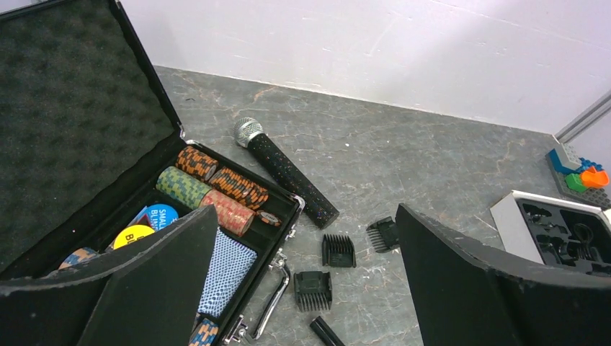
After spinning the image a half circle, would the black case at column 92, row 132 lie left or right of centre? Right.
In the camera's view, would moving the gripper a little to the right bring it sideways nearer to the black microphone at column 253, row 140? No.
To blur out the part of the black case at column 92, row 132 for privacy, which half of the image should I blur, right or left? Left.
